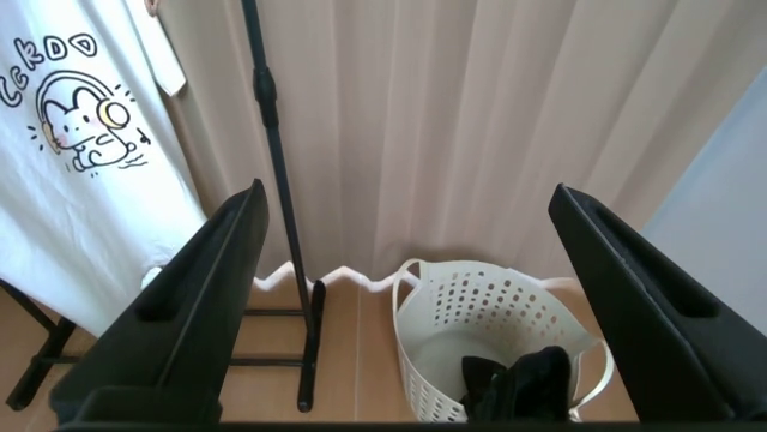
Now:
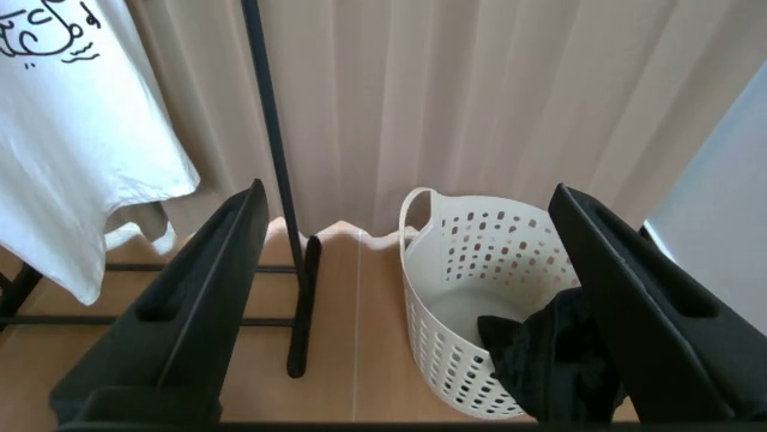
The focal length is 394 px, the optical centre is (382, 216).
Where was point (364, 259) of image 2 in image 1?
[364, 301]
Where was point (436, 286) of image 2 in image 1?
[425, 330]
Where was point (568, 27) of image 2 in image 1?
[536, 122]
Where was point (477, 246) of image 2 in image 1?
[461, 298]
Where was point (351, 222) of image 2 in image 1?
[352, 267]
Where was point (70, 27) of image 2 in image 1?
[127, 144]
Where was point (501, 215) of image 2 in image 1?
[481, 274]
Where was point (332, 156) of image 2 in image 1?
[335, 215]
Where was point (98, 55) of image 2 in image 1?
[147, 162]
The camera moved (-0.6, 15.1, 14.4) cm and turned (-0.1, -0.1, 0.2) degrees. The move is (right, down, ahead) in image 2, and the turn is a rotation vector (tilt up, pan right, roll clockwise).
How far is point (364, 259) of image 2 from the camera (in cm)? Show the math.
In image 1: (364, 301)
Lens distortion: small
Without the rotation = (364, 301) rotated by (0.1, 0.1, -0.2) degrees = (365, 300)
Parallax in y = 300 − 259 = 41 px
Pixels from centre = 300 − 216 = 84 px
Depth = (focal length × move down − pixels from centre × move ahead) / parallax = (394 × 15.1 − 84 × 14.4) / 41 = (5949.4 − 1209.6) / 41 = 4739.8 / 41 = 115.6 cm
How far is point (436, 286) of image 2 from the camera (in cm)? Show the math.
In image 1: (425, 330)
Lens distortion: small
Without the rotation = (425, 330) rotated by (0.1, 0.1, -0.2) degrees = (426, 329)
Parallax in y = 329 − 286 = 43 px
Pixels from centre = 329 − 216 = 113 px
Depth = (focal length × move down − pixels from centre × move ahead) / parallax = (394 × 15.1 − 113 × 14.4) / 43 = (5949.4 − 1627.2) / 43 = 4322.2 / 43 = 100.5 cm
